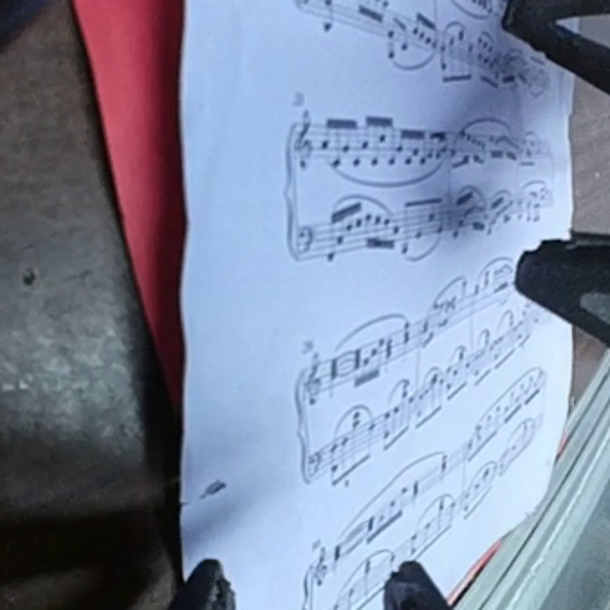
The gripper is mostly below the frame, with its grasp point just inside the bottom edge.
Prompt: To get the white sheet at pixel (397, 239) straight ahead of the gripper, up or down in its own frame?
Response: up

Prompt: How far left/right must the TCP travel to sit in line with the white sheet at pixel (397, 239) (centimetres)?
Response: 2.0cm right

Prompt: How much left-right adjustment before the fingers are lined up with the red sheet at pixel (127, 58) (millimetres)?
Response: 27mm left

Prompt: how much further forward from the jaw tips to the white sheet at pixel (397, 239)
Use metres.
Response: 0.066m

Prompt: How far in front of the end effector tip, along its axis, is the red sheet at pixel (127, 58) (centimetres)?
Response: 2.3cm

